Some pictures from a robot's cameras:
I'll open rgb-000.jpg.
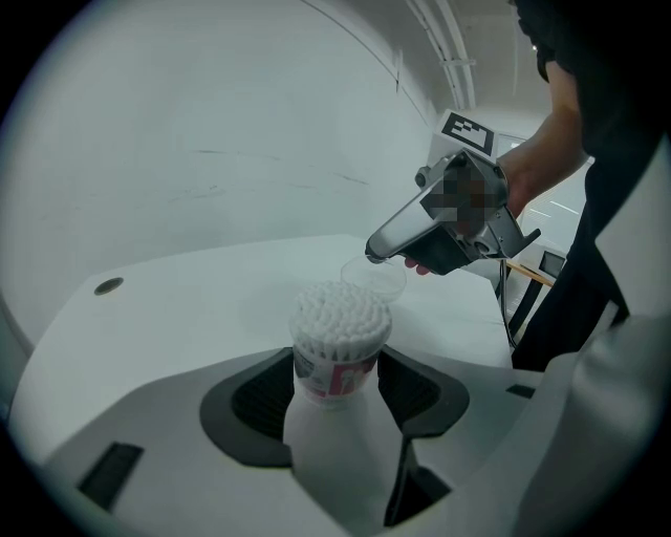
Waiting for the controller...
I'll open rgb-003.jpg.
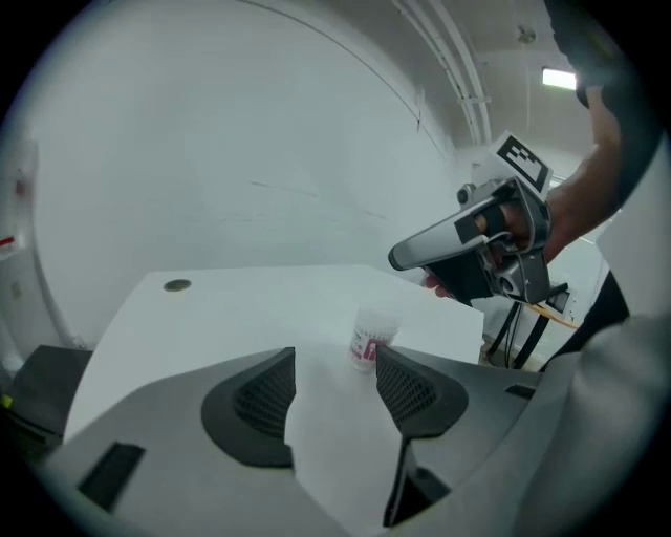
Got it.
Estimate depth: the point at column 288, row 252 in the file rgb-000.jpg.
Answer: 41 centimeters
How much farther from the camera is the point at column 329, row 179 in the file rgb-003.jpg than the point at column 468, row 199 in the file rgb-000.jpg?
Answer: 68 centimeters
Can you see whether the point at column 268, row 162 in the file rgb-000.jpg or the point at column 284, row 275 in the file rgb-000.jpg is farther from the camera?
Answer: the point at column 268, row 162 in the file rgb-000.jpg
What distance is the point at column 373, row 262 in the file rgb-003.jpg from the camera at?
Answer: 124 centimeters
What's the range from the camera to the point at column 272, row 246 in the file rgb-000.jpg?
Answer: 43 centimeters
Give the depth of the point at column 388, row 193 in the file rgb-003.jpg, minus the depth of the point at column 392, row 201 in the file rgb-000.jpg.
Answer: -23 centimeters
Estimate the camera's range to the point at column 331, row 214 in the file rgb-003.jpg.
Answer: 86 centimeters
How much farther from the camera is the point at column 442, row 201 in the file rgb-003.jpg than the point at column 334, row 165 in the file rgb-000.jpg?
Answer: 104 centimeters
